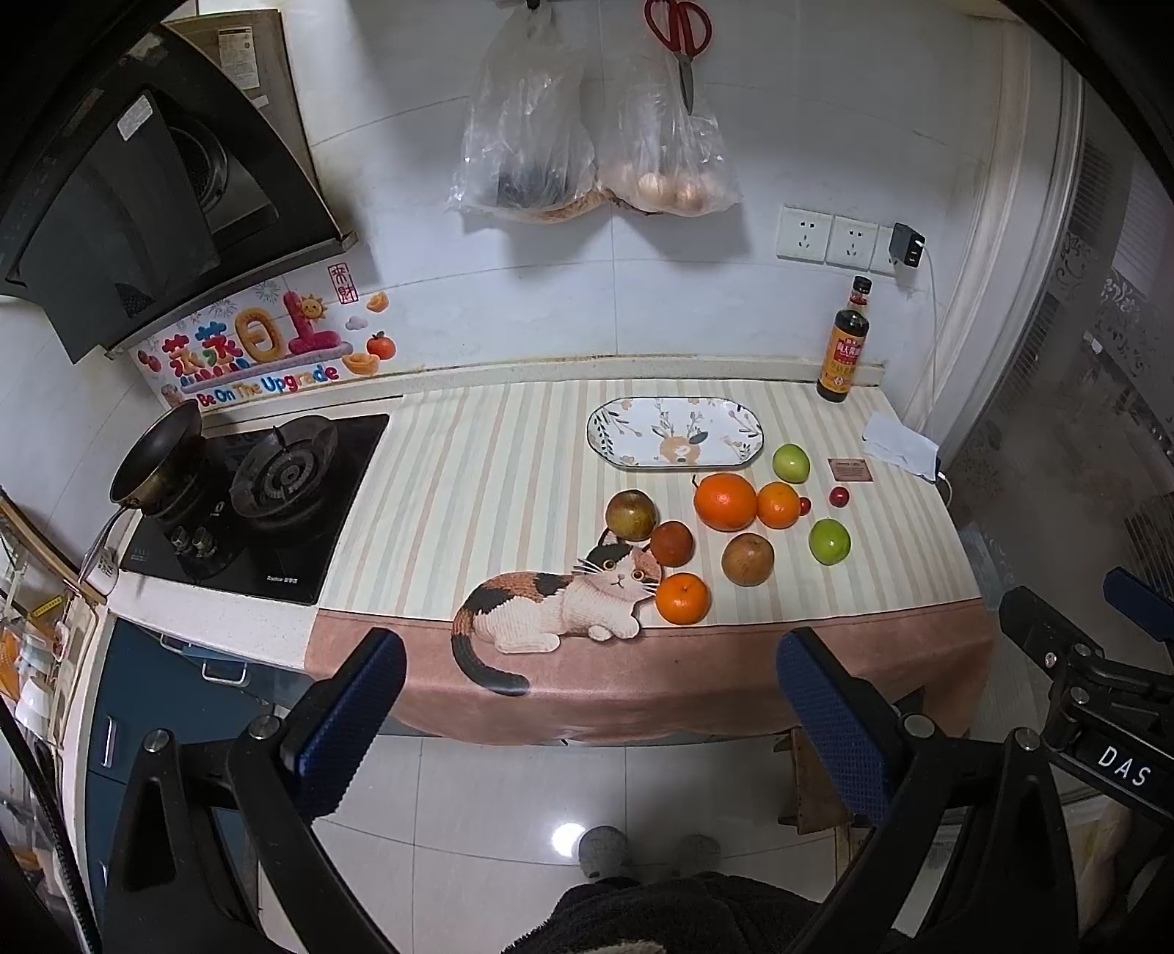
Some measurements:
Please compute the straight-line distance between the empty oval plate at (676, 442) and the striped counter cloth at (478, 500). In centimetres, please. 31.1
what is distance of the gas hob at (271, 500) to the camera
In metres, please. 0.643
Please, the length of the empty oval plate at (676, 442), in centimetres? 27.3
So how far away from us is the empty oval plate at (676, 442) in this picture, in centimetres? 68.0
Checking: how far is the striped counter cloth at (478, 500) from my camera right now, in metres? 0.642
